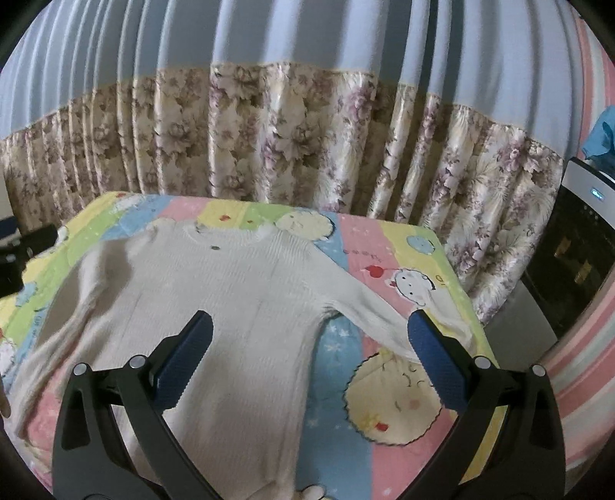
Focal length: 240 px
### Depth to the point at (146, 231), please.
It's 17.1in away.

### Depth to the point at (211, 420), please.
It's 7.4in away.

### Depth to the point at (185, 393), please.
It's 8.2in away.

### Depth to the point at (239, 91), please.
It's 25.0in away.

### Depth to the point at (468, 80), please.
It's 18.2in away.

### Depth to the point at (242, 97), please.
It's 25.7in away.

